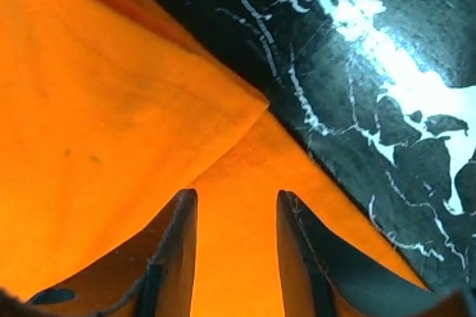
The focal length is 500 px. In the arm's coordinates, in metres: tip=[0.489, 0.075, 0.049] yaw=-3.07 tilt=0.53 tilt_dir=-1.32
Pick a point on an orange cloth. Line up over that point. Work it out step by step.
Orange cloth: at (75, 107)
Spot straight below the gripper: (246, 161)
Gap right in the picture ≈ -0.057 m
Gap up in the picture ≈ 0.022 m
Picture right, in the arm's axes = (cos(yaw), sin(yaw)) = (cos(-3.07), sin(-3.07)) = (-0.997, -0.072)
Picture up, in the arm's axes = (-sin(yaw), cos(yaw)) = (0.072, -0.997)
Move = gap right · picture right + gap up · picture up = -0.057 · (-0.997, -0.072) + 0.022 · (0.072, -0.997) = (0.058, -0.018) m
Target = tip + move = (0.489, 0.075) + (0.058, -0.018) = (0.547, 0.057) m
Distance to move = √(0.058² + (-0.018)²) = 0.061 m
Already lined up (within 0.02 m)? 0.061 ≥ 0.02, so no
